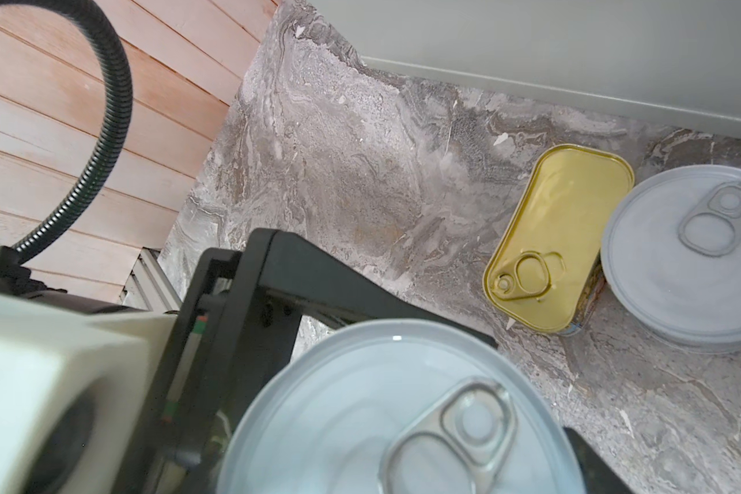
[request] Checking alignment with the gold tin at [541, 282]: does the arm go left or right? Tell me briefly.
[reply] Confirmed: right.
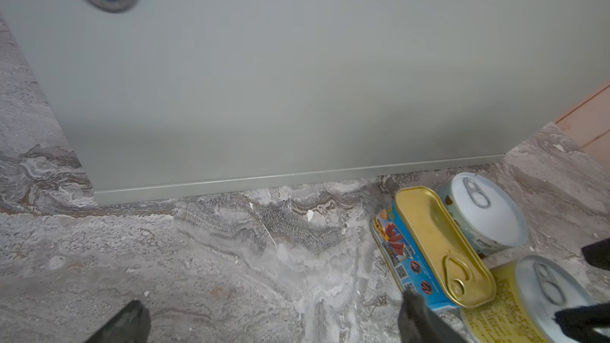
[request] Checking alignment with the yellow can at [513, 326]: does the arm go left or right? Tell me briefly.
[reply] Confirmed: right.
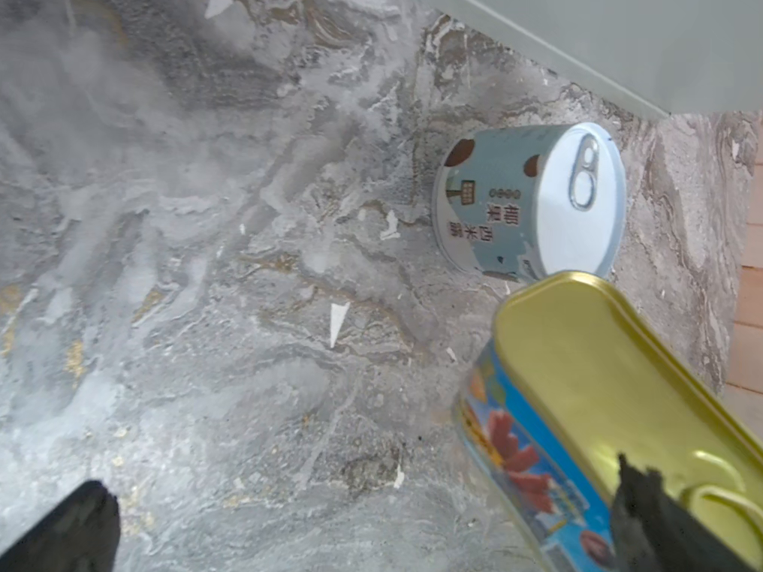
[request] Checking alignment with the gold oblong tin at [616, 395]: does the arm go left or right? Tell me briefly.
[reply] Confirmed: right.
